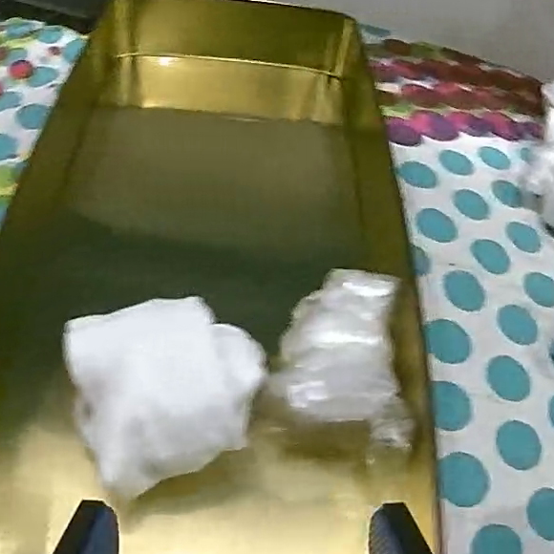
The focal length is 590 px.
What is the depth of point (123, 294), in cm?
25.3
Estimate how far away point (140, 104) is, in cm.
32.5
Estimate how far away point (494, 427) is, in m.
0.24
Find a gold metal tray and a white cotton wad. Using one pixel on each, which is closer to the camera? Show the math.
Gold metal tray: at (211, 155), depth ≈ 30.7 cm
White cotton wad: at (163, 379), depth ≈ 17.9 cm
Compare the depths: 17.9 < 30.7
Closer to the camera: white cotton wad
